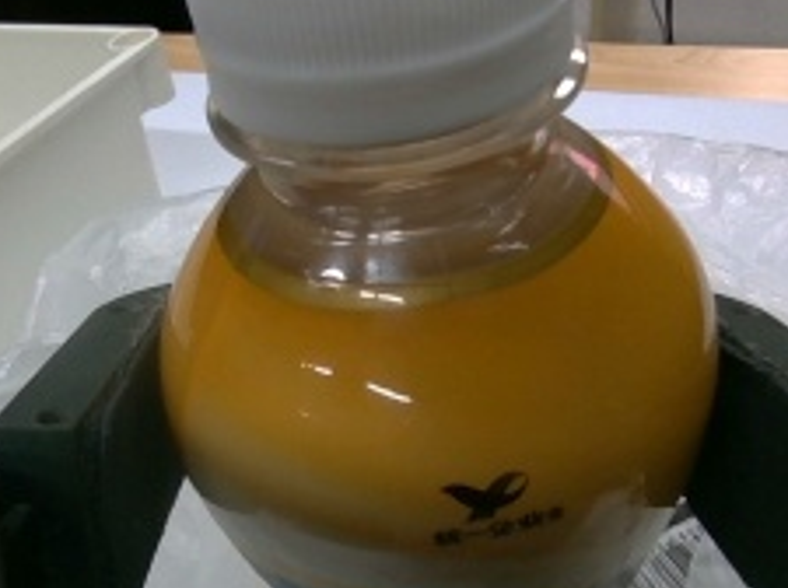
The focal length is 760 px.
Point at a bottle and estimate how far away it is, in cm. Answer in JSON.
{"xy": [439, 337], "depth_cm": 6.5}
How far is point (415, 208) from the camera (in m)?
0.07
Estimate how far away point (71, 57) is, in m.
0.30
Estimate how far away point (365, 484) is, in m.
0.07
